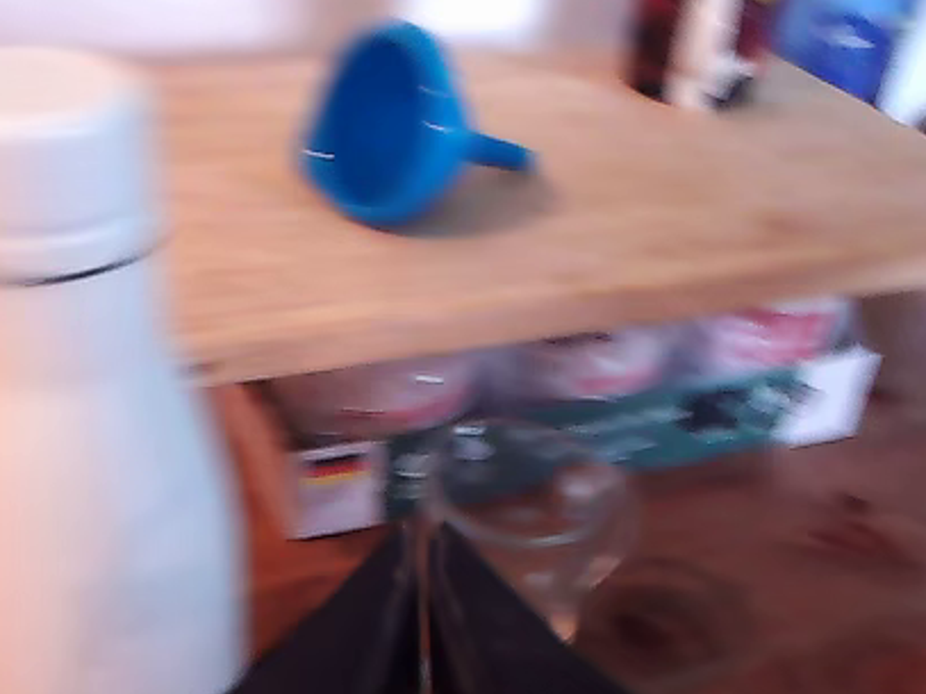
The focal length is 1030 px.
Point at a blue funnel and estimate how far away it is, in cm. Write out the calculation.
Pixel: (387, 144)
Edge pixels: (333, 199), (455, 94)
Span in pixels = √((455 − 333)² + (199 − 94)²) = 161 px
True span ≈ 6.9 cm
Depth = focal length × true span ÷ span in pixels = 1030 × 6.9 ÷ 161 = 44.1 cm
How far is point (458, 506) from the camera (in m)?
0.47
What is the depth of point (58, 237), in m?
0.19
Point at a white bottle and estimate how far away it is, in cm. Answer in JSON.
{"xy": [85, 547], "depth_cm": 22.0}
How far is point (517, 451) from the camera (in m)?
0.46
